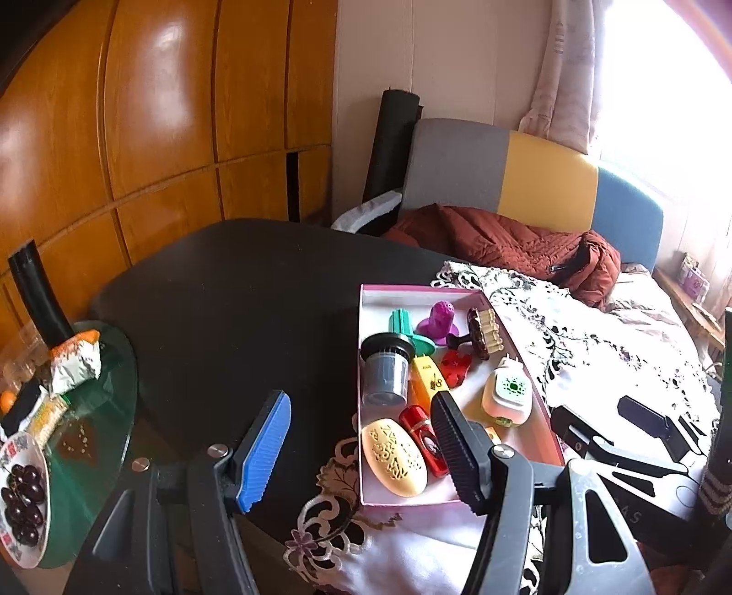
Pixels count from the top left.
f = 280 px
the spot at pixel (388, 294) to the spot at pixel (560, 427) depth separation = 0.274 meters.
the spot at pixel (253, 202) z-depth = 0.973 meters.
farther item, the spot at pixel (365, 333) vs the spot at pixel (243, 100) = The spot at pixel (243, 100).
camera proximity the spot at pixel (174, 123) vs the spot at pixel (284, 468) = The spot at pixel (284, 468).
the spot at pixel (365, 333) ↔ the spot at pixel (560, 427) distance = 0.261 meters.
